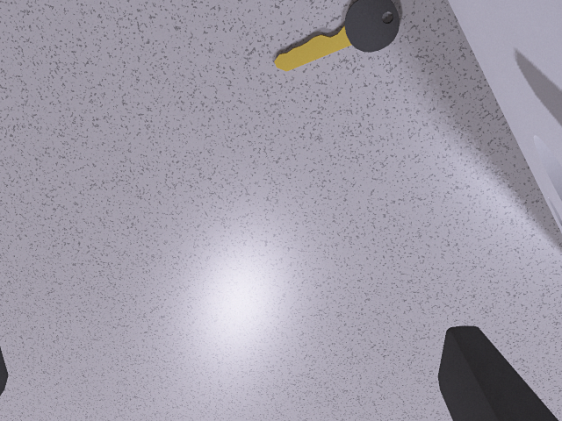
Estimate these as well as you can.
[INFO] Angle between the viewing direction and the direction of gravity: 33 degrees
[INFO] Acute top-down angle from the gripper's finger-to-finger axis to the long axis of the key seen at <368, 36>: 33 degrees
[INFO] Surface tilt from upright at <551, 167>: 88 degrees
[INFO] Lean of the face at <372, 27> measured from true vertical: 90 degrees
